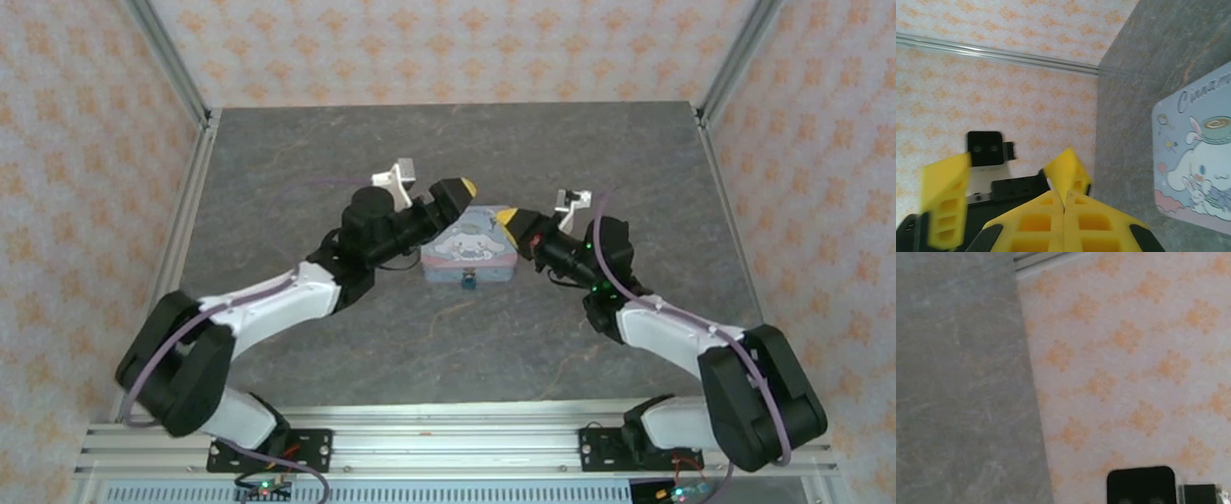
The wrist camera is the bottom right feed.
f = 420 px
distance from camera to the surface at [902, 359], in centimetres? About 40.0 cm.
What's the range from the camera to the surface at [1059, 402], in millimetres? About 748 mm.
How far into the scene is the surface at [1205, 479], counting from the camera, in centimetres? About 64.7 cm.
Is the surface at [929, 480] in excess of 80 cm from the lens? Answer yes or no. No.
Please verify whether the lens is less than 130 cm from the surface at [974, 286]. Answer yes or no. Yes.
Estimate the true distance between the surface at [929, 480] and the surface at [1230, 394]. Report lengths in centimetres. About 46.5 cm.
